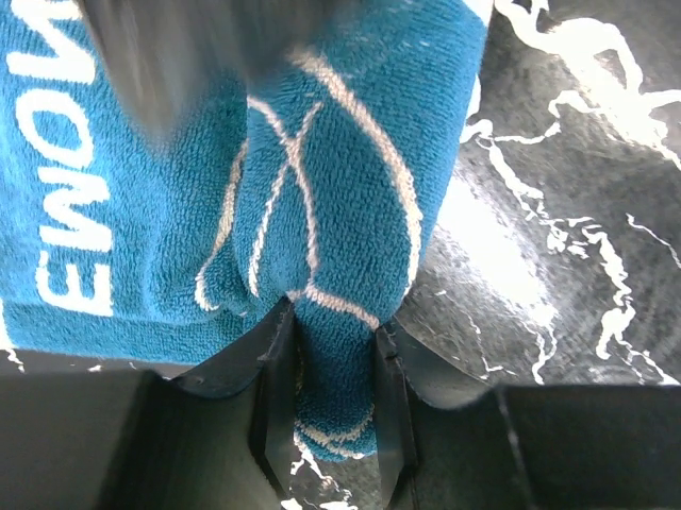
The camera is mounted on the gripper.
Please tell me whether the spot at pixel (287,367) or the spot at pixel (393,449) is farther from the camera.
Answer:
spot at pixel (287,367)
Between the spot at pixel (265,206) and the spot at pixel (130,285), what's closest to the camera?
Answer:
spot at pixel (265,206)
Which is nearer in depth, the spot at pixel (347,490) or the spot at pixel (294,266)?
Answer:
spot at pixel (294,266)
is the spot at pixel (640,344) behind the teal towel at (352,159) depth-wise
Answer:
Yes.
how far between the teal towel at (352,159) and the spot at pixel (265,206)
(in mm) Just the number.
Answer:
29
